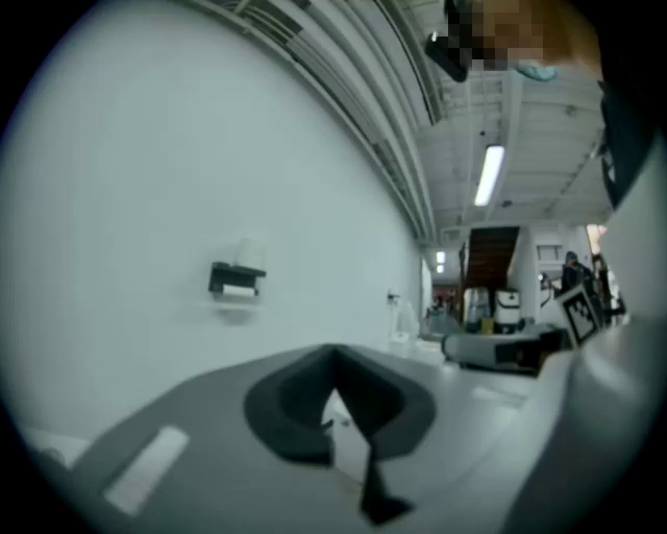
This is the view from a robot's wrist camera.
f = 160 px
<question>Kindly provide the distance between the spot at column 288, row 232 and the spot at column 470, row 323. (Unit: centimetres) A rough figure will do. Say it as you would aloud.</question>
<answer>four hundred thirty-eight centimetres</answer>
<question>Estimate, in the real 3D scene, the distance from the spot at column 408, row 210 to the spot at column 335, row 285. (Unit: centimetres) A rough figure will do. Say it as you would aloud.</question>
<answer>two hundred centimetres</answer>
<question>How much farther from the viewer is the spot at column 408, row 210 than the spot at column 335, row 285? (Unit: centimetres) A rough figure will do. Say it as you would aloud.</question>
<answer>one hundred twenty-nine centimetres</answer>
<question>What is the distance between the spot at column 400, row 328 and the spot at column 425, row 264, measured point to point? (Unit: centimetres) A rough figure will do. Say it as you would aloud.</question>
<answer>three hundred seventy-four centimetres</answer>
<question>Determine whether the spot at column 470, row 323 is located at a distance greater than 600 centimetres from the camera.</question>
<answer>no</answer>
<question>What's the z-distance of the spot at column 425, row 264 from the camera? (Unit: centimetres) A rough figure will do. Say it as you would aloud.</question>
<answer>five hundred five centimetres</answer>
